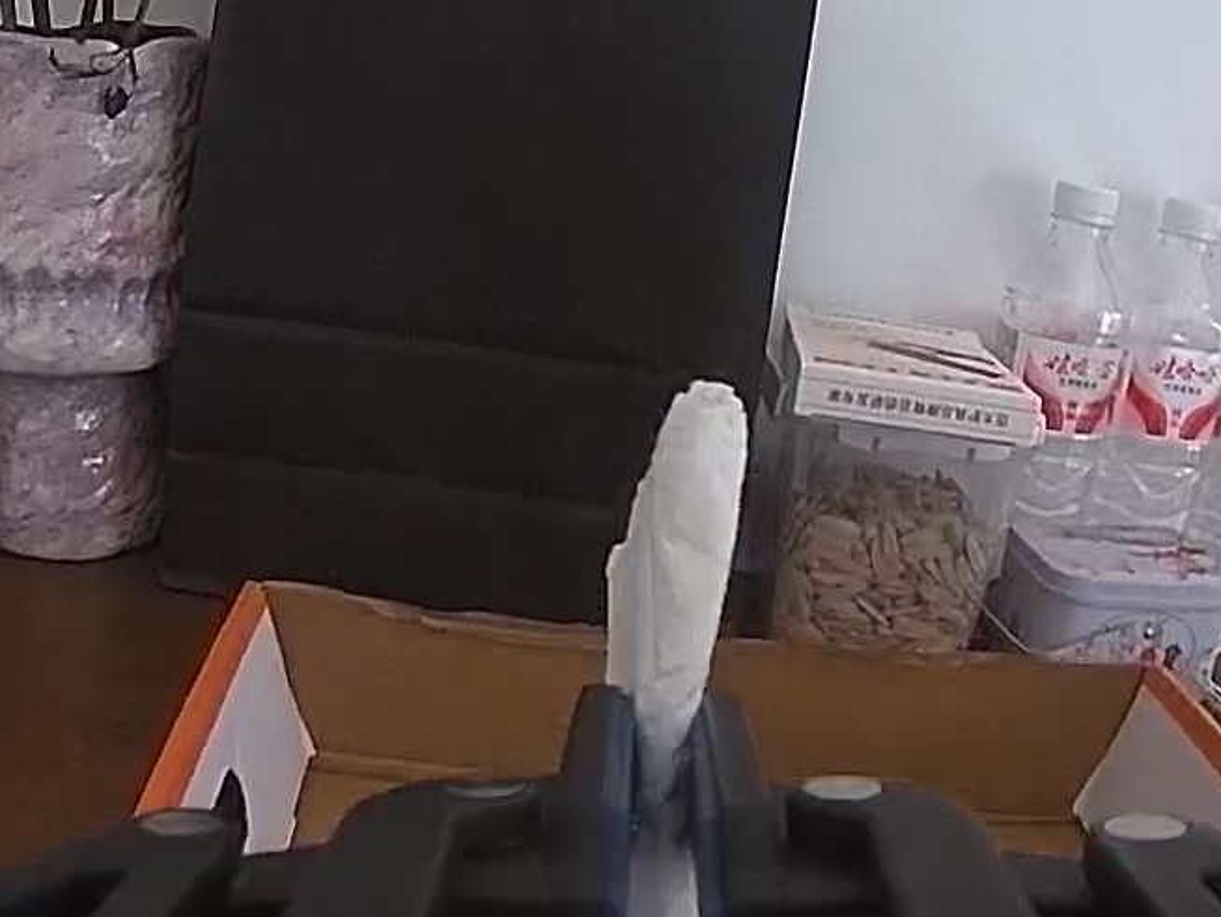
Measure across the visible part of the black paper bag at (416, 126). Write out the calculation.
True span ≈ 24.9 cm
Edge pixels: (203, 97), (788, 177)
Apparent span = √((788 − 203)² + (177 − 97)²) = 590 px
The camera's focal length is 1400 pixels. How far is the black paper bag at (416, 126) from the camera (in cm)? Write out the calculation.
Distance = focal length × true span ÷ apparent span = 1400 × 24.9 ÷ 590 = 59.1 cm
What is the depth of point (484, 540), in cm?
61.0
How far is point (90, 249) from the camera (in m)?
0.562
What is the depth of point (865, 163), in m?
0.692
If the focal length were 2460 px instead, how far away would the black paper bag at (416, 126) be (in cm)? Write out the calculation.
Distance = focal length × true span ÷ apparent span = 2460 × 24.9 ÷ 590 = 103.8 cm
